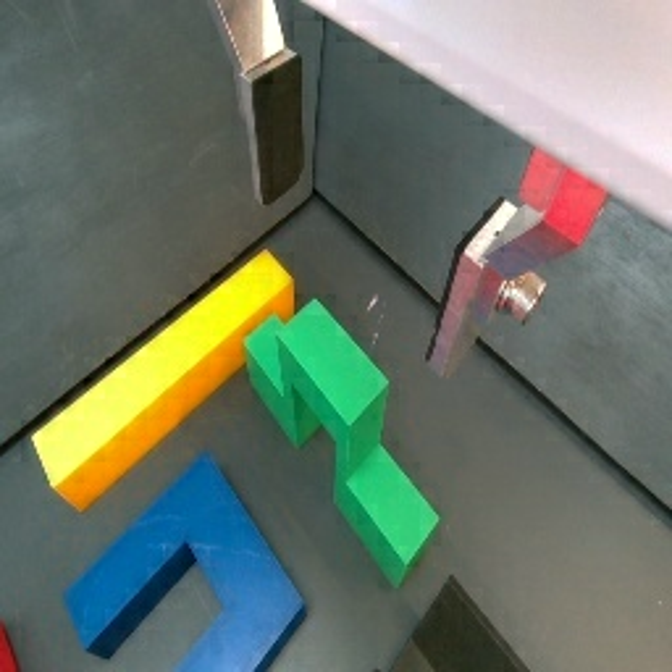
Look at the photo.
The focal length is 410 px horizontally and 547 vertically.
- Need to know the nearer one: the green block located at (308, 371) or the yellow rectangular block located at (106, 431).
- Pretty sure it's the green block.
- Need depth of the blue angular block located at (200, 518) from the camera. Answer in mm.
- Somewhere near 256 mm.
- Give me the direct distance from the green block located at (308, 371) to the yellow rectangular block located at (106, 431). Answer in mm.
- ~153 mm
